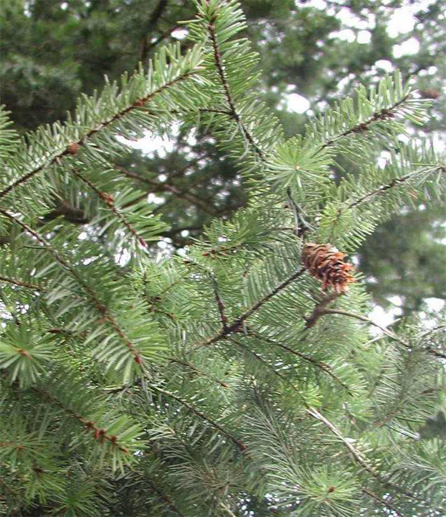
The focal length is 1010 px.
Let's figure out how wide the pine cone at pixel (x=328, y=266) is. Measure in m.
Approximately 0.035 m.
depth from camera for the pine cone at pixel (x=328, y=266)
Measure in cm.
It's roughly 99.8 cm from the lens.
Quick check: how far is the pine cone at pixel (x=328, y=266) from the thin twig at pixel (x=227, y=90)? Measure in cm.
21.8 cm
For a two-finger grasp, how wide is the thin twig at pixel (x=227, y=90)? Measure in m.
Looks like 0.004 m.
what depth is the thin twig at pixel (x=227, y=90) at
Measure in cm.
It's about 105.9 cm away.
